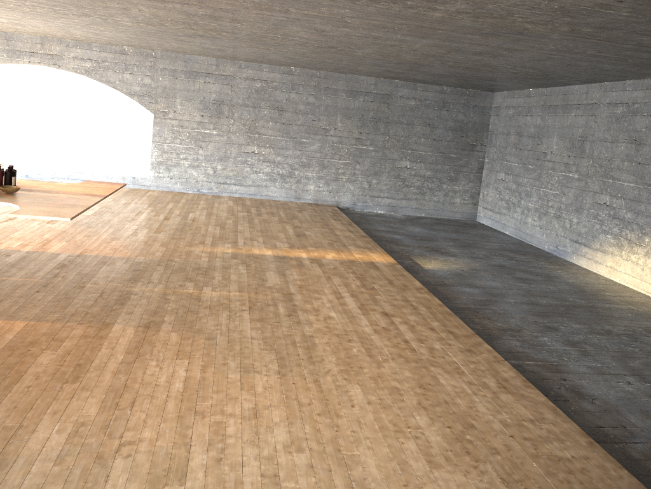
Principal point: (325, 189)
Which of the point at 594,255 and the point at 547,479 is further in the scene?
the point at 594,255

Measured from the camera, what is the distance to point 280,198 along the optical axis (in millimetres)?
10769

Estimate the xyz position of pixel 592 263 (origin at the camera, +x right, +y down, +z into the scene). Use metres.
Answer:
(3.69, 1.01, 7.76)

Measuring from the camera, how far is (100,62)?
9947mm

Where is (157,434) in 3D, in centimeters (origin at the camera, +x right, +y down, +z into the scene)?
(-79, 115, 263)

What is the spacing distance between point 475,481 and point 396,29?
4.15 m

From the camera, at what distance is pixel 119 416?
9.01 feet

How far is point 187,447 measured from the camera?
255 cm

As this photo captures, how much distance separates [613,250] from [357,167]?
4923 mm

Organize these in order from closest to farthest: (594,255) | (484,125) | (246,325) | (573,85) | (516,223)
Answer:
(246,325), (594,255), (573,85), (516,223), (484,125)

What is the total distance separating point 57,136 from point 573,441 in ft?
32.4

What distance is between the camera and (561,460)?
109 inches

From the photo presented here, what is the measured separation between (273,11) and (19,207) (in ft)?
9.16

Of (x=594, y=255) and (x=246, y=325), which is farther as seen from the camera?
(x=594, y=255)

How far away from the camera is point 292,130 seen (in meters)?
10.6

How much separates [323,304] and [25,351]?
2.29 metres

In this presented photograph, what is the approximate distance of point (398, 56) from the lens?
7.47 metres

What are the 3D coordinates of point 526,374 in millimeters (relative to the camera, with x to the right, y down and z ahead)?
(1427, 1309, 3980)

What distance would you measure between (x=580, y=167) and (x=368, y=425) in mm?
6539

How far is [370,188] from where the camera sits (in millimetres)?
11027

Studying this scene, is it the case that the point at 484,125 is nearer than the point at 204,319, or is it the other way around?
the point at 204,319

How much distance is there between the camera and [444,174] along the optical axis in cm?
1123

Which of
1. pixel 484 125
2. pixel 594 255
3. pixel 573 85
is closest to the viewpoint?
pixel 594 255
